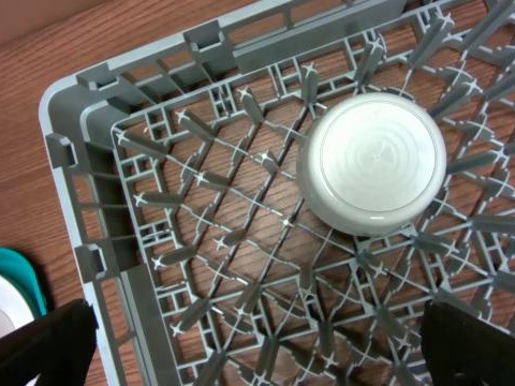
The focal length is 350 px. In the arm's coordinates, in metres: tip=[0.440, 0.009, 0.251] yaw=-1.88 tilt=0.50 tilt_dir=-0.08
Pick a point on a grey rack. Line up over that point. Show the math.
Grey rack: pixel (311, 310)
Spot straight below the gripper: (289, 242)
Error right in the picture: about 0.023 m
Error up in the picture: about -0.064 m
Picture right, in the arm's axes = (cos(yaw), sin(yaw)) = (cos(-1.88), sin(-1.88)) = (-0.304, -0.953)
Picture up, in the arm's axes = (-sin(yaw), cos(yaw)) = (0.953, -0.304)
Move = error right * picture right + error up * picture up = 0.023 * (-0.304, -0.953) + (-0.064) * (0.953, -0.304) = (-0.068, -0.002) m
Goal = tip + move = (0.440, 0.009) + (-0.068, -0.002) = (0.372, 0.007) m
Distance to move = sqrt((-0.068)^2 + (-0.002)^2) = 0.068 m
Lined up before moving (within 0.02 m)? 0.068 >= 0.02, so no
